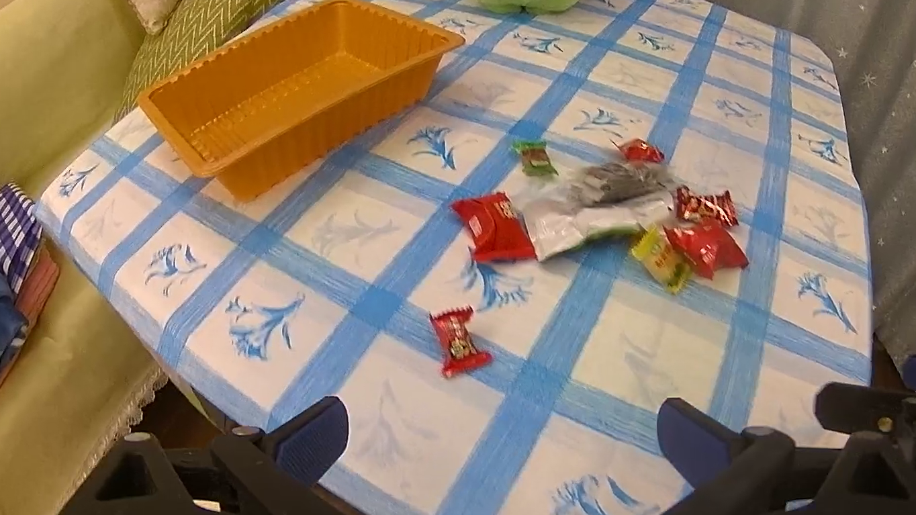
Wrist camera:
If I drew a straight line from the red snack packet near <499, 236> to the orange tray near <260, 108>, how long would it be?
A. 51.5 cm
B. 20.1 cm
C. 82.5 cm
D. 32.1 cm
D
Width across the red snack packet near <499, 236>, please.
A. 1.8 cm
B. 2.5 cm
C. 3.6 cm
C
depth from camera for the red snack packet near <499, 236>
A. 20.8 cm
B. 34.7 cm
B
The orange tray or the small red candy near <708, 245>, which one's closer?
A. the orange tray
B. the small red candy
B
